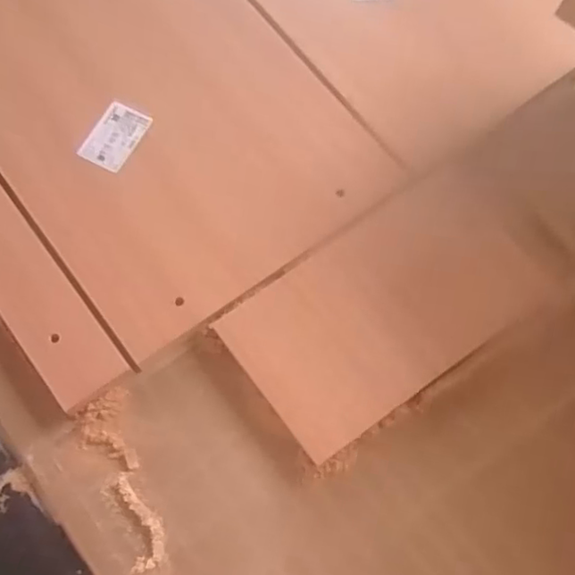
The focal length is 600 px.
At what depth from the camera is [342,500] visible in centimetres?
43.0

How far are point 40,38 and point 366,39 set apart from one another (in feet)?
0.963

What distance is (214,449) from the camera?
0.444m

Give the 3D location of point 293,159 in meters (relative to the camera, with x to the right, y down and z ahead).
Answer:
(0.005, -0.101, 0.523)

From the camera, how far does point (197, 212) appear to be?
506mm

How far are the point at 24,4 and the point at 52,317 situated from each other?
31.3 centimetres

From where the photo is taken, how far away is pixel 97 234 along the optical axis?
0.503m

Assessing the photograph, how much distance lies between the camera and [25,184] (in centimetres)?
52.5

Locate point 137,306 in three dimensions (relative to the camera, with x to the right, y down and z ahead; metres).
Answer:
(-0.118, 0.018, 0.479)

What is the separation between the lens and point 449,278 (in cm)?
48.4

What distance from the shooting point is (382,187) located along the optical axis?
20.46 inches

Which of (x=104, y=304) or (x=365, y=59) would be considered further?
(x=365, y=59)

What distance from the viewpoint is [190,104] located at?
1.770 ft

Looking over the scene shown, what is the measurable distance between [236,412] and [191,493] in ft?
0.227

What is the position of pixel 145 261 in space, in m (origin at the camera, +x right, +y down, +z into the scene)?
(-0.114, -0.018, 0.493)

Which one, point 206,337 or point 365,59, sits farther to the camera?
point 365,59

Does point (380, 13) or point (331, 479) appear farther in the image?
point (380, 13)

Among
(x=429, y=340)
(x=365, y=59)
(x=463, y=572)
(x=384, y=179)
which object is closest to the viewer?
(x=463, y=572)

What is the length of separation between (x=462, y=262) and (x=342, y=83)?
19.9 cm

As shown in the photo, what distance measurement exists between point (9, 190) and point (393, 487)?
0.395 metres

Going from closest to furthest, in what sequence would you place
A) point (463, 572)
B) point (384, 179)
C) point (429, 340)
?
point (463, 572) < point (429, 340) < point (384, 179)

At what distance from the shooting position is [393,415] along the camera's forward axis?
0.448 m

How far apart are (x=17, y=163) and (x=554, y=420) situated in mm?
483
